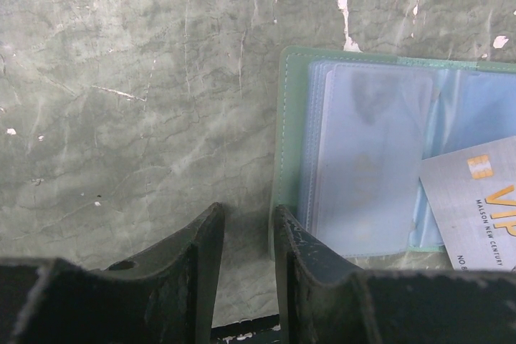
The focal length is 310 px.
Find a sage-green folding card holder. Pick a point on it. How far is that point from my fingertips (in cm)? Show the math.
Where the fingertips would meet: at (247, 210), depth ≈ 14.9 cm
Sage-green folding card holder: at (393, 110), depth ≈ 14.3 cm
Ahead = object depth - fingertip depth = 14.3 - 14.9 = -0.6 cm
Right of the fingertips ≈ 6.8 cm
Down from the fingertips ≈ -4.7 cm
Total distance = sqrt(ahead^2 + right^2 + down^2) = sqrt((-0.6)^2 + 6.8^2 + (-4.7)^2) = 8.3 cm
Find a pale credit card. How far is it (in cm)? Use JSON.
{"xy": [494, 182], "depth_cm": 14.8}
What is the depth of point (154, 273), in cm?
6.9
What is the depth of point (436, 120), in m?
0.151
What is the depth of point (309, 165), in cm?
14.5
